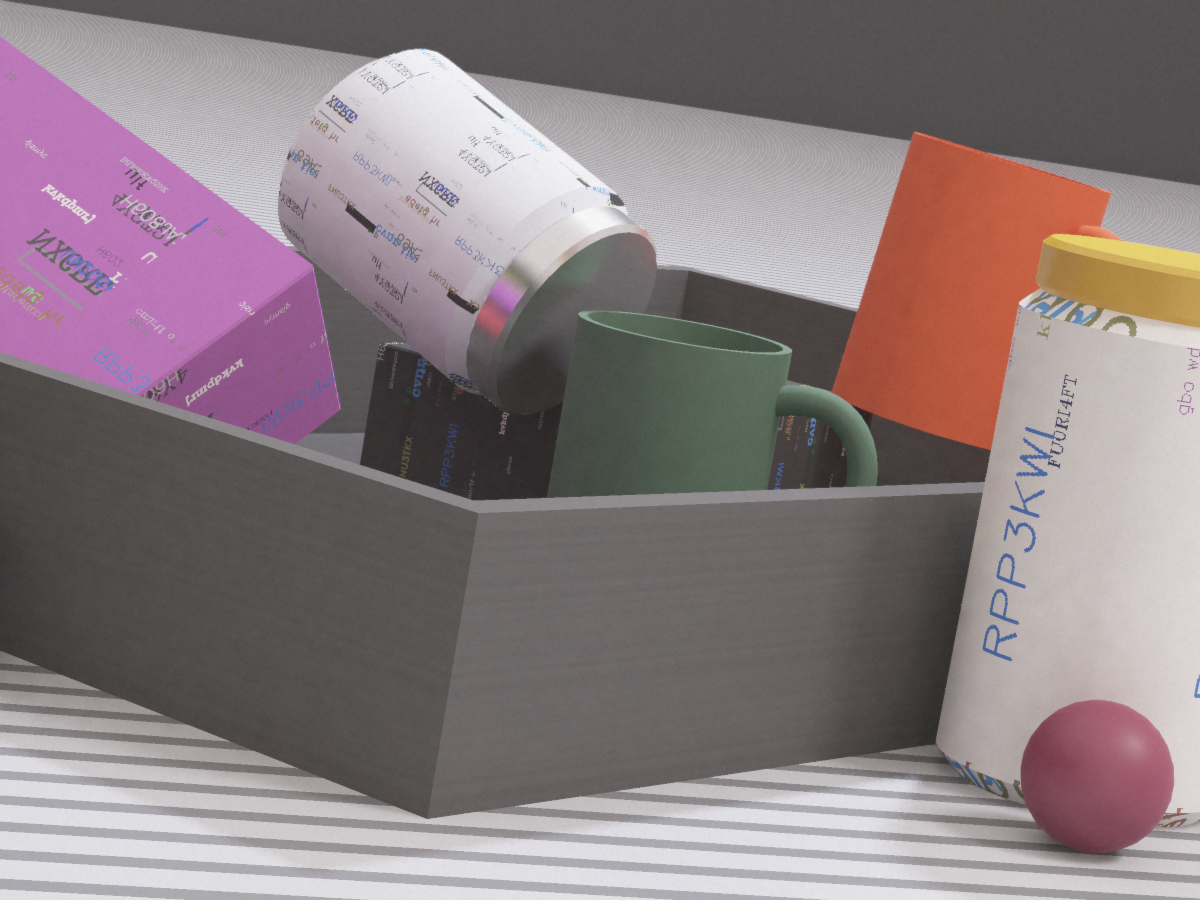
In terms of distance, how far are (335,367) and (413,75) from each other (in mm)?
184

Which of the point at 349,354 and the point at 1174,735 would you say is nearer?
the point at 1174,735

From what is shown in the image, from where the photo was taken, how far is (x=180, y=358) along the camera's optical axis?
3.083 feet

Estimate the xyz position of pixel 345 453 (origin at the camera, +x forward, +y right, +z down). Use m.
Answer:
(1.289, -0.097, 0.001)

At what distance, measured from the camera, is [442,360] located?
3.781 feet

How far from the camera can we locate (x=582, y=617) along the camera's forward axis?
83.2cm

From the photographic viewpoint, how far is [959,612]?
972 millimetres

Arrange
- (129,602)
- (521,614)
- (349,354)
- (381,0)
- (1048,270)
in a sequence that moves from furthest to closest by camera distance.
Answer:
(381,0), (349,354), (1048,270), (129,602), (521,614)

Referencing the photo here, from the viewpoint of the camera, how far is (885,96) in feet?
15.937

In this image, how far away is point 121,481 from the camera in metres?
0.867

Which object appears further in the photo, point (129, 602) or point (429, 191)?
point (429, 191)

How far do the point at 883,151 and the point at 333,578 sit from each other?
3665mm

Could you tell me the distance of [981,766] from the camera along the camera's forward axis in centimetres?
92.4

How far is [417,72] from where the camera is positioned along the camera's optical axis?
117.4 centimetres

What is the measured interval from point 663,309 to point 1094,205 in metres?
0.271

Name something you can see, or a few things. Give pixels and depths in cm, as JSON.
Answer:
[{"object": "jar", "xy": [460, 226], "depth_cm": 113.5}]

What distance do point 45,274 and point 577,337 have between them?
8.50 inches

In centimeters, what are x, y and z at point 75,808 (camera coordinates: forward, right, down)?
(76.1, -11.8, 8.1)
